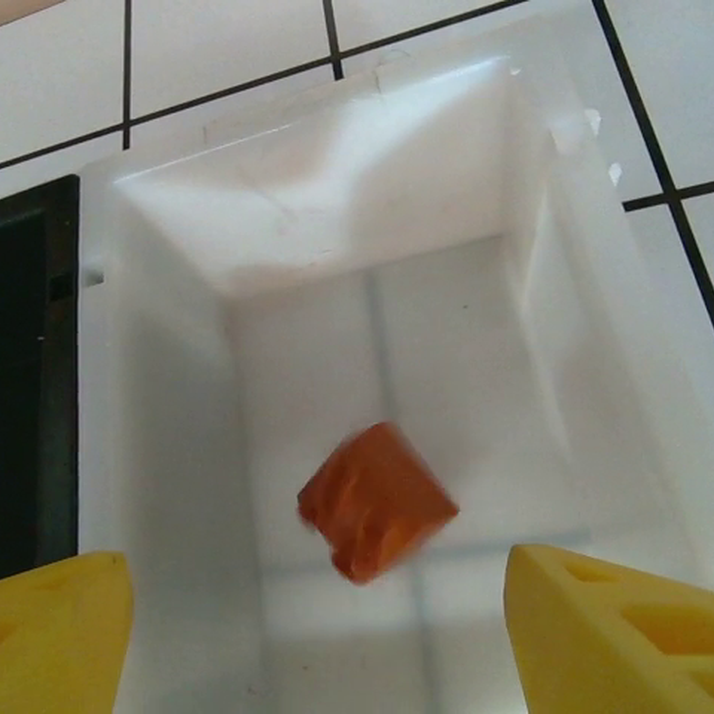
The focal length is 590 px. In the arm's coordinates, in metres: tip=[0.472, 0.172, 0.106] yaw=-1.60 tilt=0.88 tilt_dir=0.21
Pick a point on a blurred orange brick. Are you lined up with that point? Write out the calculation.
Blurred orange brick: pixel (377, 500)
Where the gripper would land, going straight down: (402, 588)
Gap right in the image ≈ -0.002 m
Gap up in the image ≈ 0.023 m
Image right, in the arm's axes = (cos(yaw), sin(yaw)) = (cos(-1.60), sin(-1.60)) = (-0.029, -1.000)
Image up, in the arm's axes = (-sin(yaw), cos(yaw)) = (1.000, -0.029)
Move = gap right · image right + gap up · image up = -0.002 · (-0.029, -1.000) + 0.023 · (1.000, -0.029) = (0.023, 0.001) m
New position = tip + move = (0.472, 0.172) + (0.023, 0.001) = (0.495, 0.173) m
Length of the move = √(0.023² + 0.001²) = 0.023 m
Lined up (within 0.02 m)? 0.023 ≥ 0.02, so no
